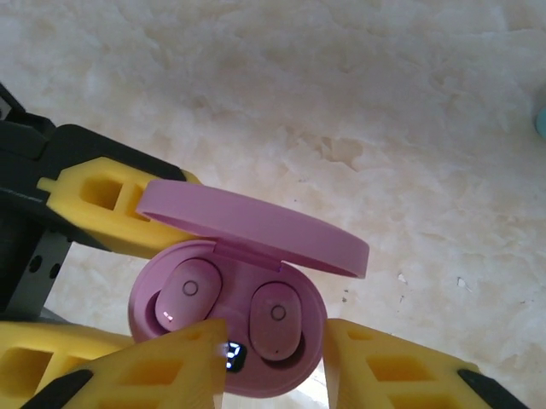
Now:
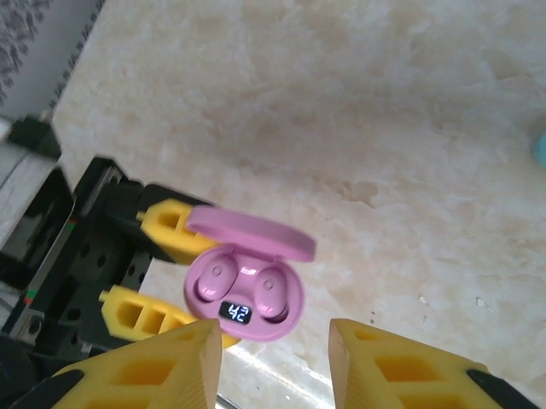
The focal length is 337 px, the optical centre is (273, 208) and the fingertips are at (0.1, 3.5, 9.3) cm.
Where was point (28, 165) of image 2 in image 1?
out of view
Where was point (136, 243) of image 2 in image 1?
[43, 222]
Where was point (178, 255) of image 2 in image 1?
[118, 244]
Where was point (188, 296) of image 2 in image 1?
[138, 324]
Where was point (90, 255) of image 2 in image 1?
out of view
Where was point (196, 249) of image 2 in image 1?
[151, 242]
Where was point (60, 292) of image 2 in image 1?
out of view
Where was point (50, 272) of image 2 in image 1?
out of view
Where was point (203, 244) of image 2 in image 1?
[163, 237]
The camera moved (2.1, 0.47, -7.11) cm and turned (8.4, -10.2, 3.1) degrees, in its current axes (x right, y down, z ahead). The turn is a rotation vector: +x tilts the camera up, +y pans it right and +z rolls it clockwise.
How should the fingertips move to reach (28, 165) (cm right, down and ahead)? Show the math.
In image 1: out of view, so can't triangulate
Depth by eye: about 11.2 cm
Right of the camera: about -8.3 cm
Down from the camera: about -1.4 cm
From the fingertips = (right, down, depth) - fingertips = (-8.3, -1.4, 11.2) - (0.1, 3.5, 9.3) = (-8.4, -4.9, 1.9) cm
Between the fingers? no
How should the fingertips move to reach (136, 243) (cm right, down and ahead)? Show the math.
In image 1: (43, 222)
Lens distortion: small
Corrected for the turn = (43, 222) rotated by (-8.4, 10.2, -3.1) degrees = (121, 278)
Shift in y = 278 - 243 = 35 px
Pixels from centre = 278 - 208 = 70 px
Depth = (focal length * move down - pixels from centre * move ahead) / shift = (337 * 0.47 - 70 * (-7.11)) / 35 = (158.39 - (-497.7)) / 35 = 656.09 / 35 = 18.7 cm
Right of the camera = (x - centre x) * depth / focal length = (136 - 273) * 18.7 / 337 = -7.6 cm
Down from the camera = (y - centre y) * depth / focal length = (243 - 208) * 18.7 / 337 = 1.9 cm
From the fingertips = (right, down, depth) - fingertips = (-7.6, 1.9, 18.7) - (0.1, 3.5, 9.3) = (-7.7, -1.6, 9.4) cm
Between the fingers? no
